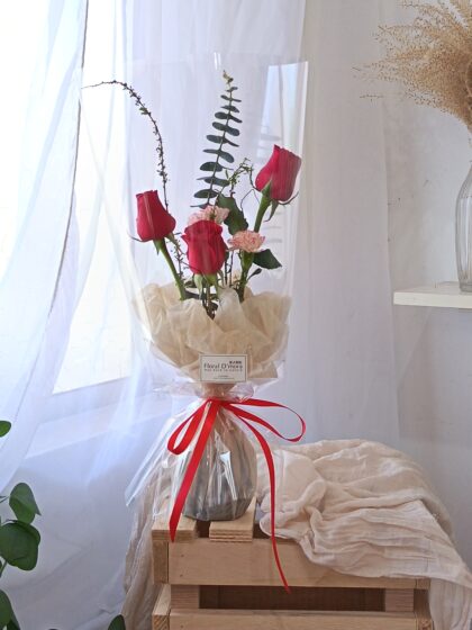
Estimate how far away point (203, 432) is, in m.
0.89
